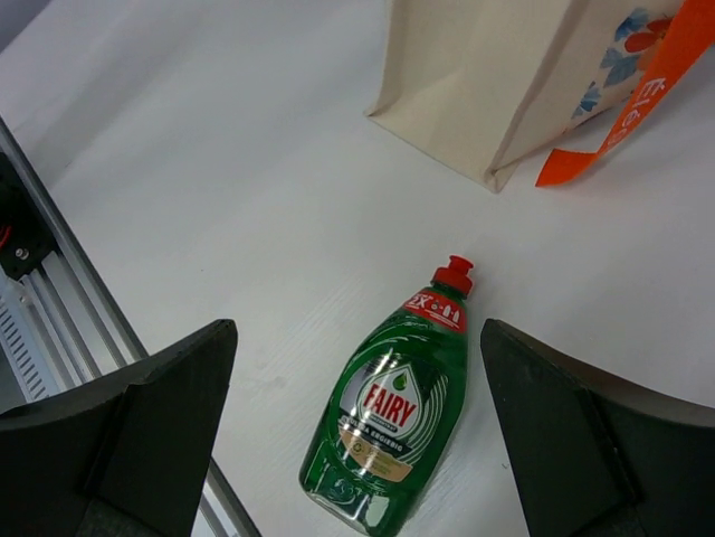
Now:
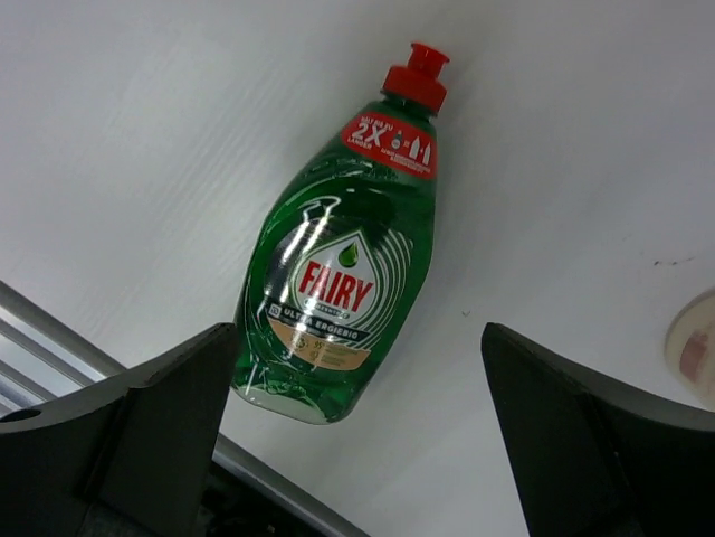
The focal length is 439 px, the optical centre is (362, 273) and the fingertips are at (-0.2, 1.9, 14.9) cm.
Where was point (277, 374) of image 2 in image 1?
[337, 476]
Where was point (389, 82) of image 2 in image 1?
[436, 276]
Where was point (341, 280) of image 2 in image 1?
[393, 399]
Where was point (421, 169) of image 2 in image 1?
[452, 324]
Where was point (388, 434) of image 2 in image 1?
out of view
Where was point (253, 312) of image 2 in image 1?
[329, 422]
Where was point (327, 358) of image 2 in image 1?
[376, 465]
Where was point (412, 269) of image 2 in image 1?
[448, 400]
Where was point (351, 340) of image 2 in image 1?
[396, 452]
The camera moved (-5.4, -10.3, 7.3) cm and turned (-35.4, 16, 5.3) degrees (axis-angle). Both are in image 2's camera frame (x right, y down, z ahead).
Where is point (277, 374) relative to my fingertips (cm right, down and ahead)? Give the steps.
Same point in image 1: (337, 476)
Lens distortion: small
With the camera's turn undone = (337, 476) rotated by (35.4, -16, -5.3) degrees = (218, 200)
Parallax in y = 200 − 374 = -174 px
Pixels from centre = 200 − 273 = -73 px
Depth = (focal length × move down − pixels from centre × move ahead) ÷ parallax = (439 × (-10.3) − (-73) × 7.3) ÷ (-174) = (-4521.7 − (-532.9)) ÷ (-174) = -3988.8 ÷ (-174) = 22.9 cm
Right of the camera = (x − centre x) × depth ÷ focal length = (277 − 362) × 22.9 ÷ 439 = -4.4 cm
Down from the camera = (y − centre y) × depth ÷ focal length = (374 − 273) × 22.9 ÷ 439 = 5.3 cm
From the fingertips = (right, down, depth) − fingertips = (-4.4, 5.3, 22.9) − (-0.2, 1.9, 14.9) = (-4.2, 3.4, 8.0) cm
If I closed now, would that point be between the fingertips? no
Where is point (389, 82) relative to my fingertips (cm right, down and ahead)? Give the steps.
Same point in image 1: (436, 276)
Lens distortion: small
With the camera's turn undone = (436, 276) rotated by (35.4, -16, -5.3) degrees = (296, -37)
Parallax in y = -37 − 82 = -119 px
Pixels from centre = -37 − 273 = -310 px
Depth = (focal length × move down − pixels from centre × move ahead) ÷ parallax = (439 × (-10.3) − (-310) × 7.3) ÷ (-119) = (-4521.7 − (-2263)) ÷ (-119) = -2258.7 ÷ (-119) = 19.0 cm
Right of the camera = (x − centre x) × depth ÷ focal length = (389 − 362) × 19.0 ÷ 439 = 1.2 cm
Down from the camera = (y − centre y) × depth ÷ focal length = (82 − 273) × 19.0 ÷ 439 = -8.3 cm
From the fingertips = (right, down, depth) − fingertips = (1.2, -8.3, 19.0) − (-0.2, 1.9, 14.9) = (1.4, -10.2, 4.1) cm
If I closed now, would that point be between the fingertips? no
